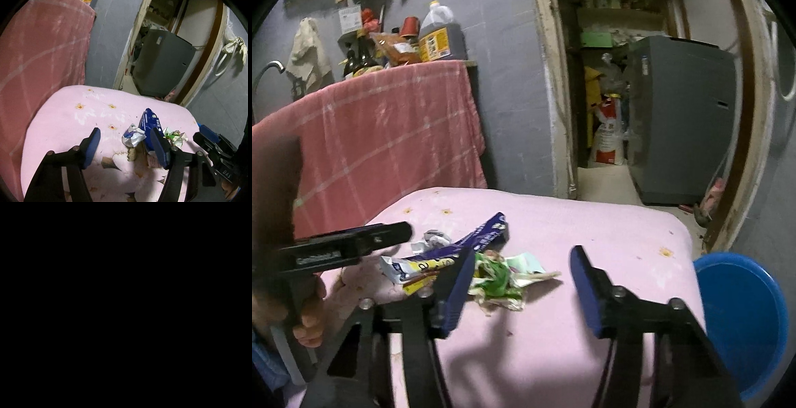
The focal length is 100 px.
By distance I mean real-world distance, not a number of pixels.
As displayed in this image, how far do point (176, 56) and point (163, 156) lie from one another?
1111 millimetres

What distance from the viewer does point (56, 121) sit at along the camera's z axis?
134 millimetres

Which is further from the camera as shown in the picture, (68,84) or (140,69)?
(140,69)

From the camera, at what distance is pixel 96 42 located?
0.43 meters

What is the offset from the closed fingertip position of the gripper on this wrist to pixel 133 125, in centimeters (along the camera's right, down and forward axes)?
(1.7, 0.2, 3.4)

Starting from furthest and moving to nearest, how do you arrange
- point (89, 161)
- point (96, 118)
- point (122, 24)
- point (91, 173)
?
point (122, 24)
point (96, 118)
point (91, 173)
point (89, 161)

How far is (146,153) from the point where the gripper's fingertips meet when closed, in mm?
56

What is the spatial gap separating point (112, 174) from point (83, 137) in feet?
0.23

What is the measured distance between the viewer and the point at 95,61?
512mm

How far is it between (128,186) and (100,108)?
150mm

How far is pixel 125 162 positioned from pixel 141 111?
5.09 inches

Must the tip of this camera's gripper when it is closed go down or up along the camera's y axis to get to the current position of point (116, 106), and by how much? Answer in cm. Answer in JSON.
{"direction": "up", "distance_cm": 2.9}

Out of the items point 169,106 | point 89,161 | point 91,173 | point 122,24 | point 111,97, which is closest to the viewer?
point 89,161

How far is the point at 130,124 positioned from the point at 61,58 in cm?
24.3

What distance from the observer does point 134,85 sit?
1340 millimetres

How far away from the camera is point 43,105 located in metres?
0.15

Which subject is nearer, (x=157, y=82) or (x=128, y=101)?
(x=128, y=101)

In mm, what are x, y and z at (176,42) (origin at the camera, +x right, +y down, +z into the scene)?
(541, -649, 724)

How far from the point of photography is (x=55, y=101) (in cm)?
16.5

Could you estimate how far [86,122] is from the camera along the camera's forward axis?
6.11 inches

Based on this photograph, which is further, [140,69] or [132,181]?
[140,69]

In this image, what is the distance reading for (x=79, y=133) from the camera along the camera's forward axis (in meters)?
0.14

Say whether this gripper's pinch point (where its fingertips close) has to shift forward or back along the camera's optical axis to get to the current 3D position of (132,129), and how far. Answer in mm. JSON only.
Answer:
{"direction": "forward", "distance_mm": 19}

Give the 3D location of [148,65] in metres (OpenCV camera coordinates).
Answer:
(0.278, -0.455, 1.014)

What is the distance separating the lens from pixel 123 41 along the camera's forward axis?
1.473 feet

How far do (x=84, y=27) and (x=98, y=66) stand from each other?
12.17 inches

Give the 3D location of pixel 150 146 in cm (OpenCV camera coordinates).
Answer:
(3.9, 6.2, 13.0)
